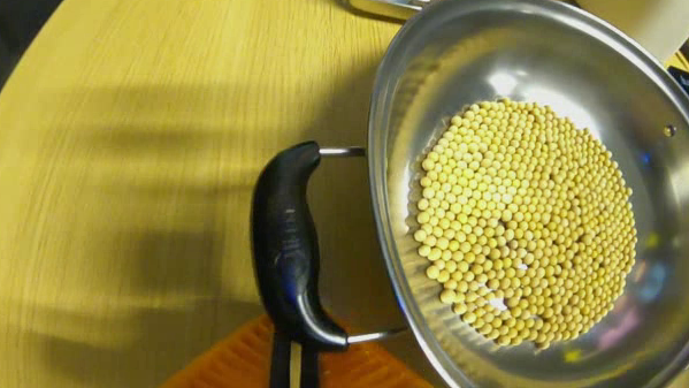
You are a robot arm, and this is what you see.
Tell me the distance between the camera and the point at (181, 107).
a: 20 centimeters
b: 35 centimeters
a: 20 centimeters
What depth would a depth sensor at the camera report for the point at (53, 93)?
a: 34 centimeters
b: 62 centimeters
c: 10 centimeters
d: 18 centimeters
d: 18 centimeters
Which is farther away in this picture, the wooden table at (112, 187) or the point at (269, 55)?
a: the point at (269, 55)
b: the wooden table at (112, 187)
a: the point at (269, 55)
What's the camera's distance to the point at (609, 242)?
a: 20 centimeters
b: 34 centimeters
a: 20 centimeters
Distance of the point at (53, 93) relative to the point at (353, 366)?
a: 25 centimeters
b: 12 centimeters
a: 25 centimeters
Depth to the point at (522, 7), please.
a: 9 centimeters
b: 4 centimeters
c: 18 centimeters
c: 18 centimeters
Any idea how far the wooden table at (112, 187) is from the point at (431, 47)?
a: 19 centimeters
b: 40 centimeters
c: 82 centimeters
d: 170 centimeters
a: 19 centimeters
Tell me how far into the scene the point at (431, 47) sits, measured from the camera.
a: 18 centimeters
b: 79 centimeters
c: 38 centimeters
a: 18 centimeters
